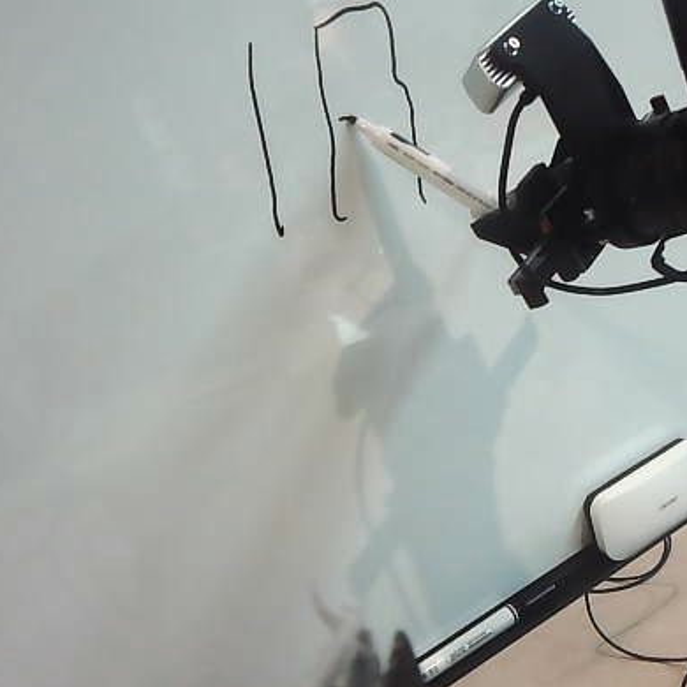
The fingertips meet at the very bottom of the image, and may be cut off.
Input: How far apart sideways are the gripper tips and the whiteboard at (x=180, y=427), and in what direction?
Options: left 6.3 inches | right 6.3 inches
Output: left 6.3 inches
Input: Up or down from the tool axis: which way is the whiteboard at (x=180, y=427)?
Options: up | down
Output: down
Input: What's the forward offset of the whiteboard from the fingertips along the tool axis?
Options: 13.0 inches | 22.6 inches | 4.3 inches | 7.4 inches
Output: 13.0 inches
